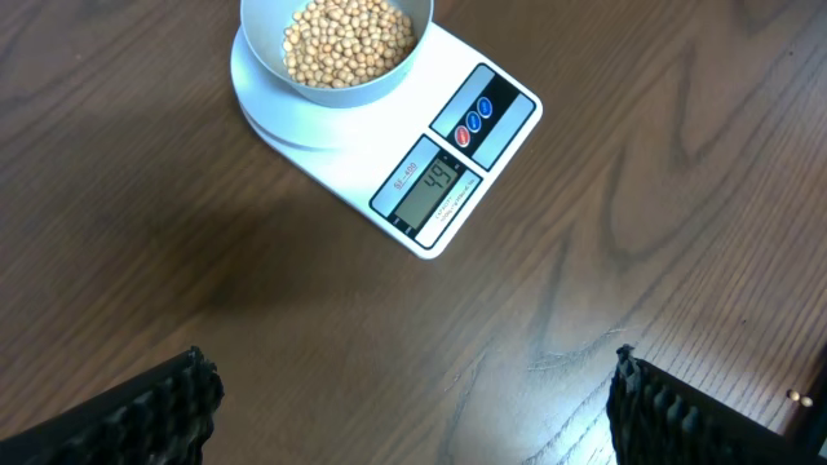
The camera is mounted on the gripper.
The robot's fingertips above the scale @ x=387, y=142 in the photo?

Nope.

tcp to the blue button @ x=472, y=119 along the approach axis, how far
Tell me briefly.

24.7cm ahead.

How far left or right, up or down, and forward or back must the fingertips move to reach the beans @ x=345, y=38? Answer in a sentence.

Move the gripper 4.8cm to the left, 6.6cm up and 24.5cm forward.

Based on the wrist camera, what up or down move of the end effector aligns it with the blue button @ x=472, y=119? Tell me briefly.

A correction of 1.1cm up.

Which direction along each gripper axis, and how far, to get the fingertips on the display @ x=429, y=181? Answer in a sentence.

Using the gripper's own axes, the move from the fingertips to the display @ x=429, y=181 is 1.0cm to the right, 2.8cm down and 21.8cm forward.

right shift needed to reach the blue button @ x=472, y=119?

yep

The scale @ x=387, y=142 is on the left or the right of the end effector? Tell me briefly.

The scale @ x=387, y=142? left.

